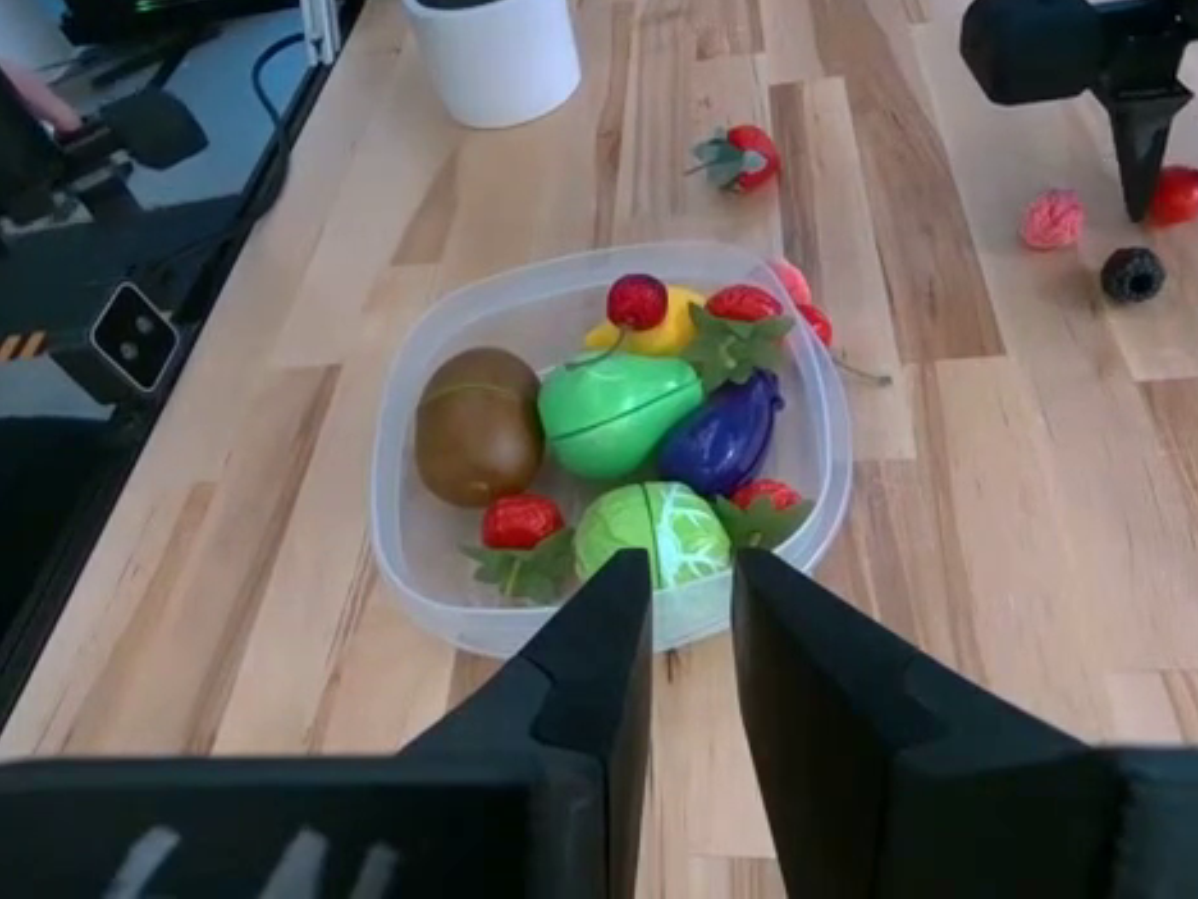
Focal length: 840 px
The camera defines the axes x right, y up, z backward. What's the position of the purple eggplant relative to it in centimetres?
(3.0, -0.4, -28.3)

